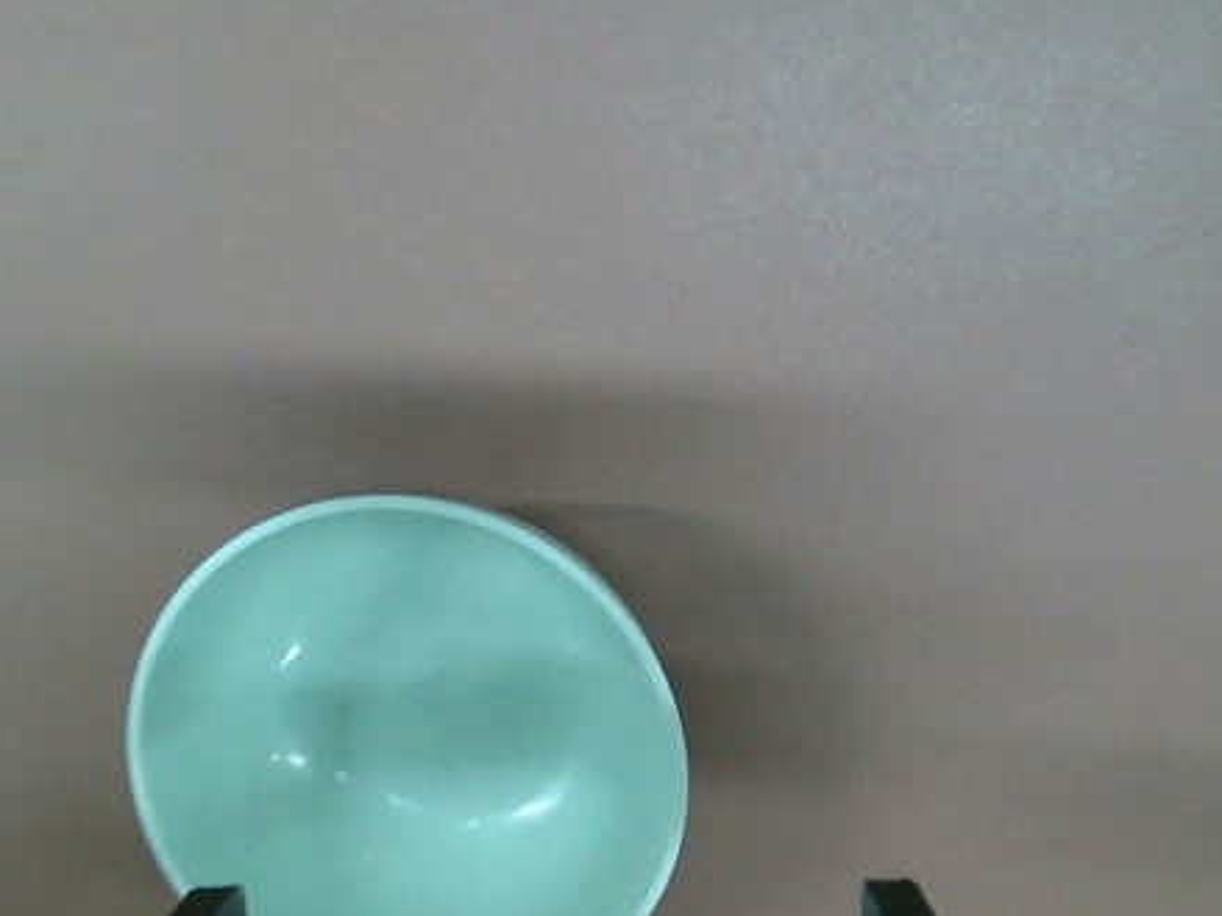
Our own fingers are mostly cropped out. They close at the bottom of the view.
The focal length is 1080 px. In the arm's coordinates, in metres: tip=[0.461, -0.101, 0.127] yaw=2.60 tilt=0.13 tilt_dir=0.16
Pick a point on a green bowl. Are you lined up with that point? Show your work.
Green bowl: pixel (405, 719)
Going straight down, the gripper lands at: (629, 650)
Offset right in the image ≈ -0.065 m
Offset up in the image ≈ -0.026 m
Image right, in the arm's axes = (cos(yaw), sin(yaw)) = (cos(2.60), sin(2.60)) = (-0.857, 0.516)
Image up, in the arm's axes = (-sin(yaw), cos(yaw)) = (-0.516, -0.857)
Move = offset right · image right + offset up · image up = -0.065 · (-0.857, 0.516) + (-0.026) · (-0.516, -0.857) = (0.069, -0.011) m
New position = tip + move = (0.461, -0.101) + (0.069, -0.011) = (0.530, -0.112) m
Length of the move = √(0.069² + (-0.011)²) = 0.070 m
Lined up (within 0.02 m)? 0.070 ≥ 0.02, so no
